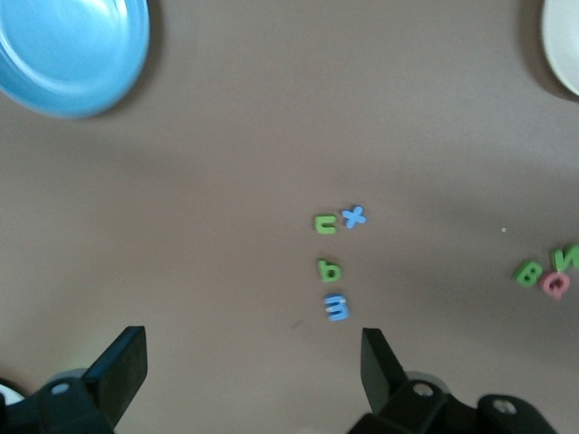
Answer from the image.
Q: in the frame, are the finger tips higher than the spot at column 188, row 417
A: yes
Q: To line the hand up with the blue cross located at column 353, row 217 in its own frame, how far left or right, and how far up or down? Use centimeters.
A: 10.3 cm right, then 2.7 cm up
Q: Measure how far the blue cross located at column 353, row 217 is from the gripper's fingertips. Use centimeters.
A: 30.8 cm
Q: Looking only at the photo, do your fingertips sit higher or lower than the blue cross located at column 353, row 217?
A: lower
